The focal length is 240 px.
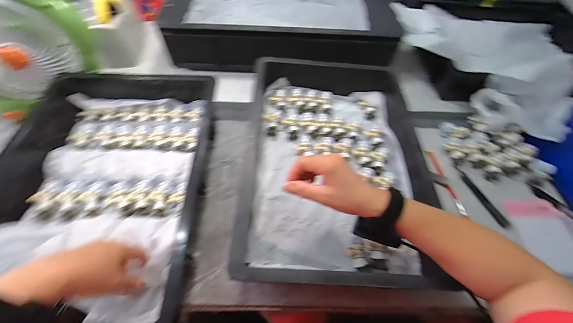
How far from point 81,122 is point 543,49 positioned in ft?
3.343

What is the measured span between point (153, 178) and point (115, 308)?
0.637 ft

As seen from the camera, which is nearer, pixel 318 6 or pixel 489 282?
pixel 489 282

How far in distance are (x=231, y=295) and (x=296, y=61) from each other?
47.7cm

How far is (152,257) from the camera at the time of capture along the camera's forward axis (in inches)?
13.26

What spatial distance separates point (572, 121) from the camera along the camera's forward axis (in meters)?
0.442

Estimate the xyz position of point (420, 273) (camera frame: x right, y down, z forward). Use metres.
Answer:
(0.209, 0.175, 0.378)

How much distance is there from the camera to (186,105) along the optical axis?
20.45 inches

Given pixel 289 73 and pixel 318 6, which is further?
pixel 318 6

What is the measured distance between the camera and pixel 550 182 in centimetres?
46.1

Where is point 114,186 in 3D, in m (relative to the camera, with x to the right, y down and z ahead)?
(-0.288, 0.042, 0.406)

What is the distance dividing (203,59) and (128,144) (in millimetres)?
287

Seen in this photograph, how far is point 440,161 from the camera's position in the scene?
0.514 meters

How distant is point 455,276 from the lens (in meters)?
0.296

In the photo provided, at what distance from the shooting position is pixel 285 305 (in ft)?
1.224

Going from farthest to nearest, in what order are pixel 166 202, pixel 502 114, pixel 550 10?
pixel 550 10
pixel 502 114
pixel 166 202

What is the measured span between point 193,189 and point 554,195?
64.2 centimetres

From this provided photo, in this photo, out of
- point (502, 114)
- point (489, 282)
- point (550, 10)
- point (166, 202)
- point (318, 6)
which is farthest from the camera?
point (318, 6)

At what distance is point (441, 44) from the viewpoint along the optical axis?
0.606m

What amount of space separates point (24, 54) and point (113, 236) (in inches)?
14.41

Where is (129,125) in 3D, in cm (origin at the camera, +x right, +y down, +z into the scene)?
(-31.0, -7.2, 47.8)

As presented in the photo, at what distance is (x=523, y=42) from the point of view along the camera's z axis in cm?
58.5

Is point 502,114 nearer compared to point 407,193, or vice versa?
point 407,193
